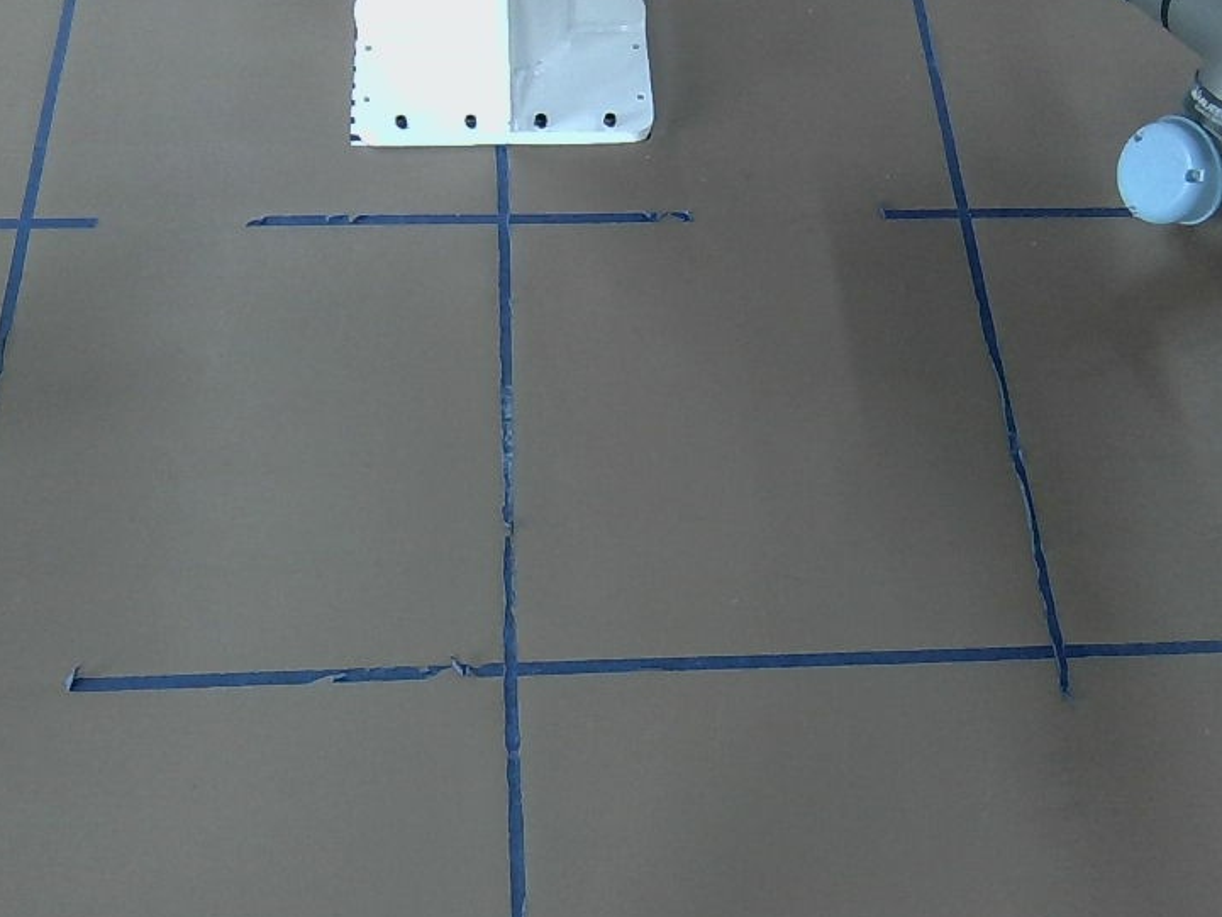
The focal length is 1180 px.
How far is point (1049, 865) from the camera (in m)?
0.796
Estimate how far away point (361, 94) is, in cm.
102.7
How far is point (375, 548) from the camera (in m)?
0.875
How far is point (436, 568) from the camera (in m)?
0.866
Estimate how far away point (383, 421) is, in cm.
91.5
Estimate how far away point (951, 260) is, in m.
1.005
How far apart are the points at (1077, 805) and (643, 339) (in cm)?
47.5
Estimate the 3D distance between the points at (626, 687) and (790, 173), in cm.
49.0
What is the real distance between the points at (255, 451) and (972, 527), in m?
0.550
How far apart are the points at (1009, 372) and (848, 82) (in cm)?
32.4
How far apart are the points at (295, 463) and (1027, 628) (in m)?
0.561
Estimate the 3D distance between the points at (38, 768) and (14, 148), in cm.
54.5
